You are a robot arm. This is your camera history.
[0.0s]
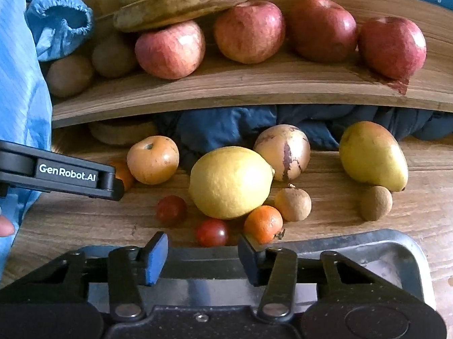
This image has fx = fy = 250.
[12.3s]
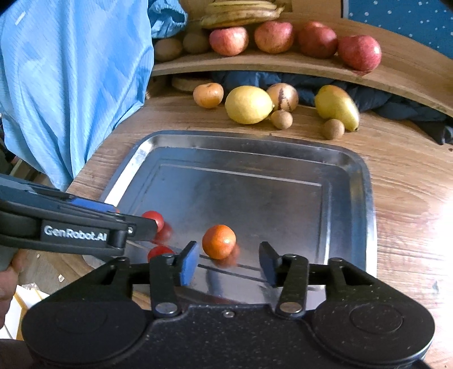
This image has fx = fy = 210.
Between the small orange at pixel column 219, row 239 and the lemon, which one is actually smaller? the small orange
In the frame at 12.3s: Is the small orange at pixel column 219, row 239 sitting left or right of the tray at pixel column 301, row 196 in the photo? left
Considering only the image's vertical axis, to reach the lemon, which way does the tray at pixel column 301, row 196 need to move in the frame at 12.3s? up
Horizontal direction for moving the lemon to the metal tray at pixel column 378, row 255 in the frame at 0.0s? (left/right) right
